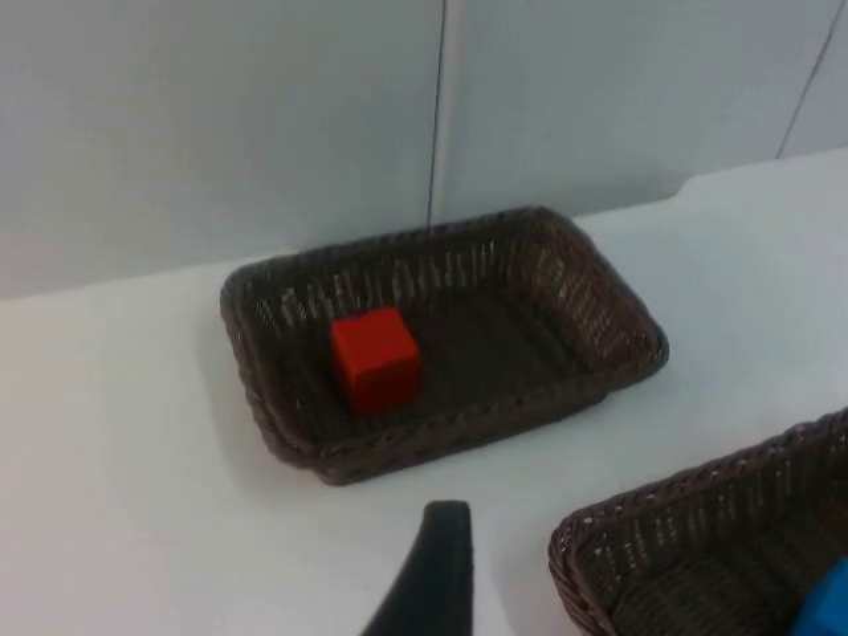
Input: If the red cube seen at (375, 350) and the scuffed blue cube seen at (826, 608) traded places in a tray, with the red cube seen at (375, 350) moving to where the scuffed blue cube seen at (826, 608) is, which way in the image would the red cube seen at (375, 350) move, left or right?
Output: Right.
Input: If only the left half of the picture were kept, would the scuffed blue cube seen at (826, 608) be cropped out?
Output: Yes.
